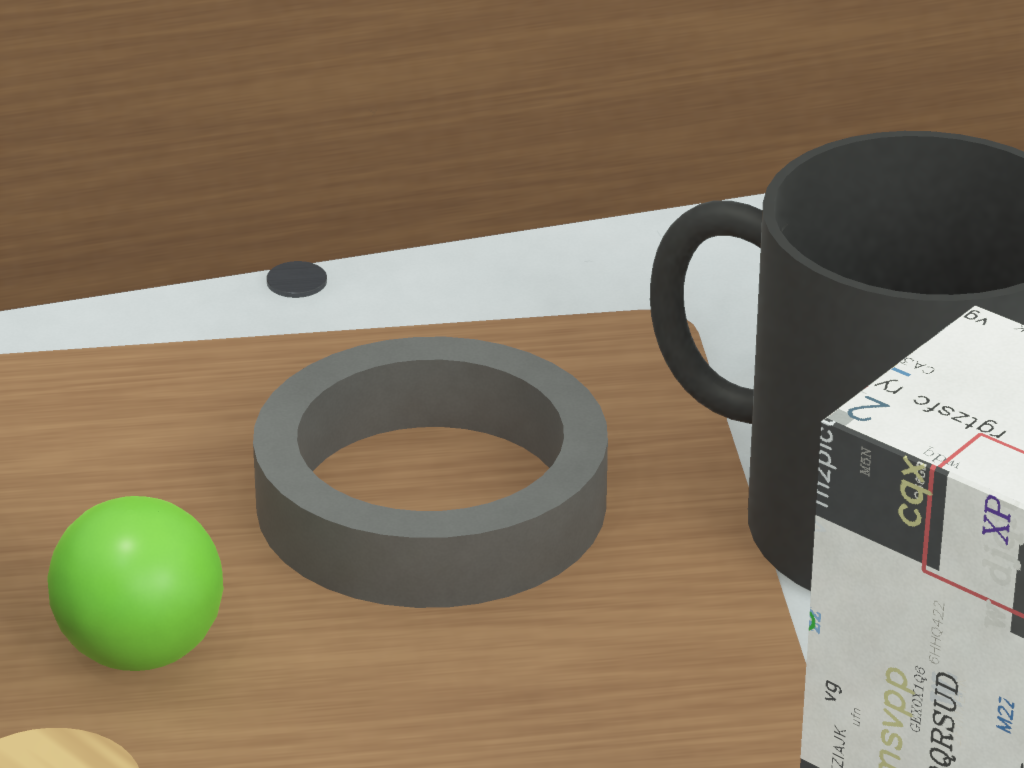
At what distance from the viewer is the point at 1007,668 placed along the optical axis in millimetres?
735

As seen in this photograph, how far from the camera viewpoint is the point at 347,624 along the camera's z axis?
943mm

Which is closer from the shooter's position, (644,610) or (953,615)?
(953,615)

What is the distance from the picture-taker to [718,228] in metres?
0.956

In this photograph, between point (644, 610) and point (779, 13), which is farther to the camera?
point (779, 13)

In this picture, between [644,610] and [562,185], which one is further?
[562,185]

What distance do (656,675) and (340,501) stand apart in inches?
3.97

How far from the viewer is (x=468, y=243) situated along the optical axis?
1.114 meters

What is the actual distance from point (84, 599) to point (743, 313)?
270 millimetres

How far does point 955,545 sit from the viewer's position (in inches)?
28.69

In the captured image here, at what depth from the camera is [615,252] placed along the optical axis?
1110 millimetres

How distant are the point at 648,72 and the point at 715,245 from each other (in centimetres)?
36.6

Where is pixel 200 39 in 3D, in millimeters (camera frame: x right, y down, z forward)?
(-127, -140, 1397)

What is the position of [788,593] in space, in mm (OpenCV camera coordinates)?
(77, 58, 959)

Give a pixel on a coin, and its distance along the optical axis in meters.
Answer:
[296, 279], 1.092 meters

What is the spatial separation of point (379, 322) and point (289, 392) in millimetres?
86

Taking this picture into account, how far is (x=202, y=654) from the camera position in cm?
93.2

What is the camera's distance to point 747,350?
1062 millimetres
